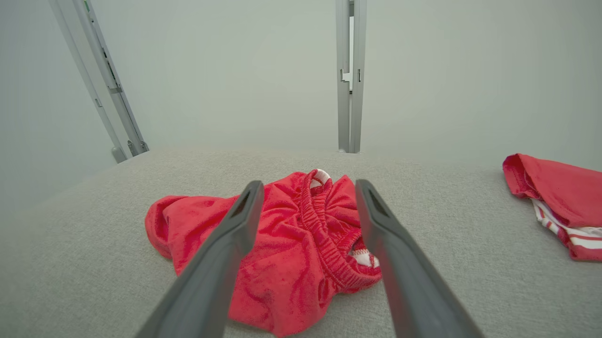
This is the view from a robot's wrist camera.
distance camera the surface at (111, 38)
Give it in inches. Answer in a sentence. The surface at (111, 38) has a depth from the camera of 36.9 in.
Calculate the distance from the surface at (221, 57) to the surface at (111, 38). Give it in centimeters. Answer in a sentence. In the real scene, the surface at (221, 57) and the surface at (111, 38) are separated by 55.8 cm, point to point.
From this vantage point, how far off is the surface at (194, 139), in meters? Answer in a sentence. The range from the camera to the surface at (194, 139) is 1.043 m.
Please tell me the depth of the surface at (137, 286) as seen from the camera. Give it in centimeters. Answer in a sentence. Seen from the camera, the surface at (137, 286) lies at a depth of 24.4 cm.
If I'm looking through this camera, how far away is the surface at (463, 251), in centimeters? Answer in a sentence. The camera sees the surface at (463, 251) at a depth of 23.7 cm.
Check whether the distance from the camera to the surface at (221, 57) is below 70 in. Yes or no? yes
